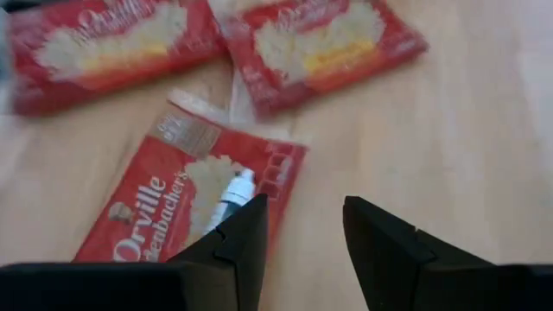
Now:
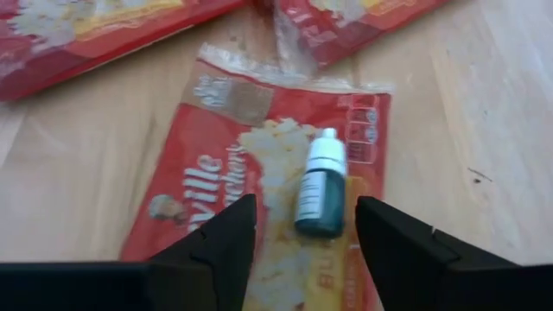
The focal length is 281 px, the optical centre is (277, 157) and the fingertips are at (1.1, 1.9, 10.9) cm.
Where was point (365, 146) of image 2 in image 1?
[274, 186]
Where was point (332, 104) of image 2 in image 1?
[261, 148]
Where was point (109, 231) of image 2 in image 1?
[82, 223]
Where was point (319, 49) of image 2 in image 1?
[260, 103]
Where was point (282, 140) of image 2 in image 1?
[216, 172]
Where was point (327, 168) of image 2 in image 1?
[233, 202]
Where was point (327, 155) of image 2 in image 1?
[237, 192]
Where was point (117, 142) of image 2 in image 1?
[100, 156]
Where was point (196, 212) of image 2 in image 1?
[140, 218]
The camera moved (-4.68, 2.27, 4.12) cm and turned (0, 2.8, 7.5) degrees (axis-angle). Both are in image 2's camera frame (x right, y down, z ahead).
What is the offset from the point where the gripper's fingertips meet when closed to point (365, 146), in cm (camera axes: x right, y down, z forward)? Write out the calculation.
In image 1: (274, 186)
Lens distortion: small
Corrected for the turn = (274, 186) rotated by (0, -2.8, -7.5) degrees = (264, 187)
Shift in x = 264 - 365 = -101 px
Pixels from centre = 264 - 277 = -13 px
Depth = (focal length · move right - pixels from centre · move ahead) / shift = (281 · (-4.68) - (-13) · 4.12) / (-101) = (-1315.08 - (-53.56)) / (-101) = -1261.52 / (-101) = 12.5 cm
Right of the camera = (x - centre x) · depth / focal length = (365 - 277) · 12.5 / 281 = 3.9 cm
Down from the camera = (y - centre y) · depth / focal length = (146 - 157) · 12.5 / 281 = -0.5 cm
Offset = (right, down, depth) - fingertips = (3.9, -0.5, 12.5) - (1.1, 1.9, 10.9) = (2.8, -2.4, 1.6) cm
Between the fingers? no
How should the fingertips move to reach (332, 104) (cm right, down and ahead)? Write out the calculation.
In image 1: (261, 148)
Lens distortion: small
Corrected for the turn = (261, 148) rotated by (0, -2.8, -7.5) degrees = (246, 151)
Shift in x = 246 - 332 = -86 px
Pixels from centre = 246 - 277 = -31 px
Depth = (focal length · move right - pixels from centre · move ahead) / shift = (281 · (-4.68) - (-31) · 4.12) / (-86) = (-1315.08 - (-127.72)) / (-86) = -1187.36 / (-86) = 13.8 cm
Right of the camera = (x - centre x) · depth / focal length = (332 - 277) · 13.8 / 281 = 2.7 cm
Down from the camera = (y - centre y) · depth / focal length = (104 - 157) · 13.8 / 281 = -2.6 cm
Offset = (right, down, depth) - fingertips = (2.7, -2.6, 13.8) - (1.1, 1.9, 10.9) = (1.6, -4.5, 2.9) cm
Between the fingers? no
